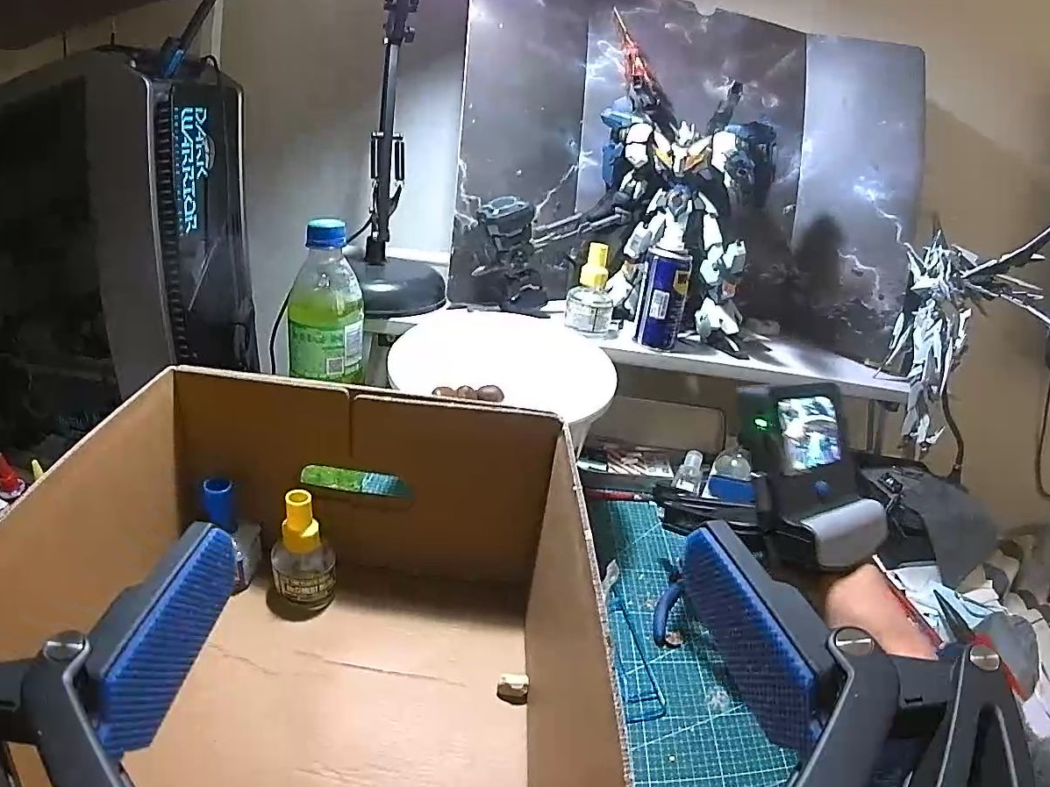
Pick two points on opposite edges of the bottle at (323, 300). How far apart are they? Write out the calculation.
Physical size ≈ 5.7 cm
Edges: (288, 300), (362, 300)
Apparent size = 362 − 288 = 74 px
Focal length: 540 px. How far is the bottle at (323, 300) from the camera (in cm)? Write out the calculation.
Depth = focal length × physical size ÷ apparent size = 540 × 5.7 ÷ 74 = 41.6 cm
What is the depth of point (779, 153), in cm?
52.6
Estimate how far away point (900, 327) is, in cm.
46.5
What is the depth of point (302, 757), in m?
0.242
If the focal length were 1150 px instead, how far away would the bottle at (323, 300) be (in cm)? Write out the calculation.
Depth = focal length × physical size ÷ apparent size = 1150 × 5.7 ÷ 74 = 88.6 cm
